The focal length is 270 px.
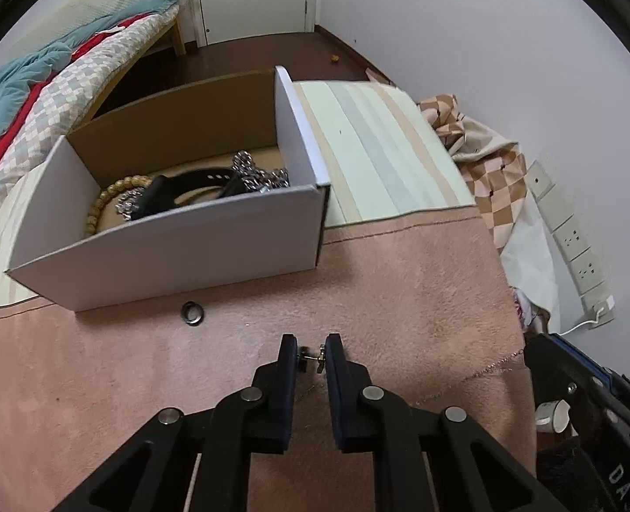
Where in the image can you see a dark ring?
(193, 313)

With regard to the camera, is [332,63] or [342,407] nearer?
[342,407]

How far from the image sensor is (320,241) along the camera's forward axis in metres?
0.133

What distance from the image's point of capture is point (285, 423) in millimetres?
69

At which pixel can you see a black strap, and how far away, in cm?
(184,187), 16.9 cm

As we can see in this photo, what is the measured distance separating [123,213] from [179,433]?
18.0cm

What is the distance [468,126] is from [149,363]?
854mm

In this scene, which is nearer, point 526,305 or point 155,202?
point 155,202

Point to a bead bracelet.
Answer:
(109,193)

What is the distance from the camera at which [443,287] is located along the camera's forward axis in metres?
0.158

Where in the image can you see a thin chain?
[487, 369]

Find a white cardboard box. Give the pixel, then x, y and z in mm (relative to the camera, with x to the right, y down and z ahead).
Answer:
[166,246], at (-63, -5, 103)

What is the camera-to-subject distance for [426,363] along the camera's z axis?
13.5 centimetres

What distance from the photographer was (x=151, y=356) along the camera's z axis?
12.7 centimetres

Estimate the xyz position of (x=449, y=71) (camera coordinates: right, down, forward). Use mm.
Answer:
(468, -650, 686)

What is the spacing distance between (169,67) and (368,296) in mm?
2057

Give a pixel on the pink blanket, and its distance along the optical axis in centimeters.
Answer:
[395, 290], 15.5 centimeters

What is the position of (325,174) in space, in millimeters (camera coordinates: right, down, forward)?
(4, -31, 99)

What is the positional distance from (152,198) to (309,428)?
0.526ft

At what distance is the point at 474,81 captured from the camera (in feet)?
1.984

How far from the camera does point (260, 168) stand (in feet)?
0.631

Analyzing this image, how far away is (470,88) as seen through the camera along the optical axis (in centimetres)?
63.0

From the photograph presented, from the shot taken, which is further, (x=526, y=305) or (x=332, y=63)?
(x=332, y=63)
